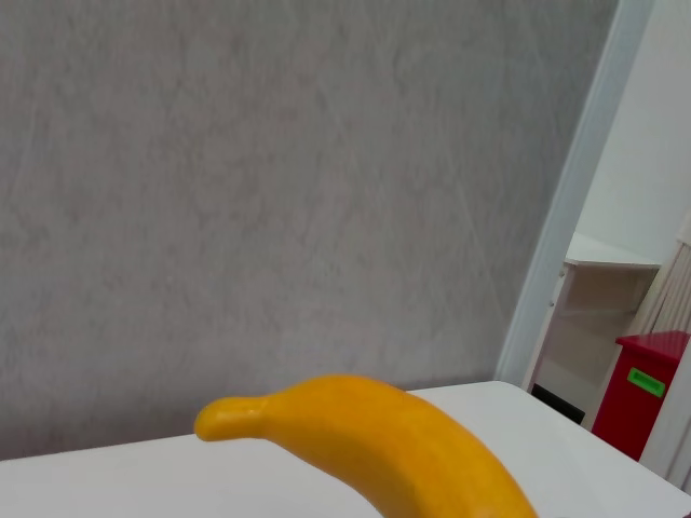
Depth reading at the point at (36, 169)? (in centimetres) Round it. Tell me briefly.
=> 44 centimeters or so.
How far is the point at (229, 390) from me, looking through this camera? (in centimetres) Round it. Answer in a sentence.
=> It's 63 centimeters away.
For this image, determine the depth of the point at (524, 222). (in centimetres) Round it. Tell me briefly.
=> About 78 centimeters from the camera.
